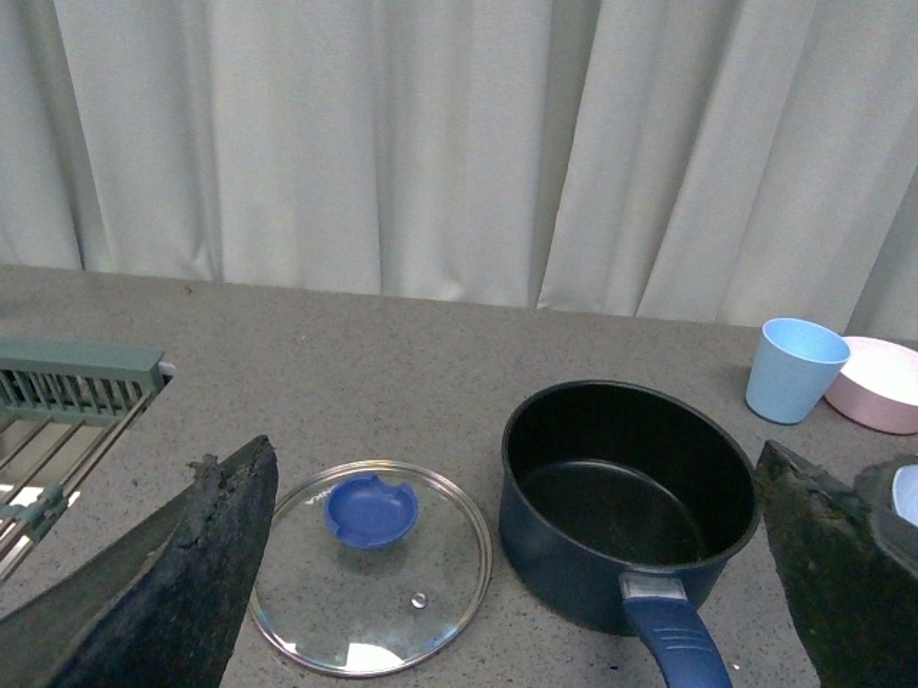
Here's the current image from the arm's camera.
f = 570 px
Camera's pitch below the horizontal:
33°
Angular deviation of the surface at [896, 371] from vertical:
46°
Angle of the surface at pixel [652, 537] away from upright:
86°
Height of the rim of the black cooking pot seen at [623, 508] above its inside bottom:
81 mm
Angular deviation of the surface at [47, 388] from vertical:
3°
